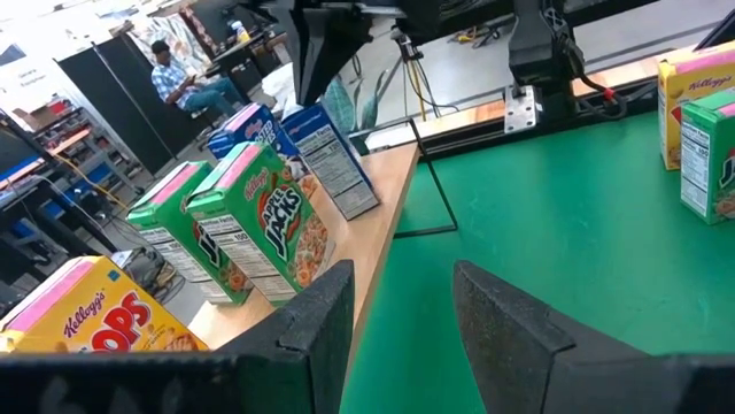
What's the camera depth reading for the spot at (451, 169)?
25.4 inches from the camera.

What's the as-the-crow-flies distance from the spot at (303, 162) to the spot at (433, 199)?
Somewhere around 9.3 inches.

The spot at (303, 162) closer than 10 inches to the lens? Yes or no?
no

Please tell me the depth of the spot at (628, 227) as seen from the camera.
Depth: 16.0 inches.

Could you estimate how far the spot at (682, 294) is from the camera?
Maybe 12.9 inches.

What is the distance between the camera and the spot at (433, 199)?
Roughly 23.7 inches.

Can you measure the spot at (314, 293) to the spot at (682, 294)?
Straight line: 15.2 inches.

Tell me how far into the scene the spot at (314, 293) sits, measured from the camera.
3.2 inches, roughly.

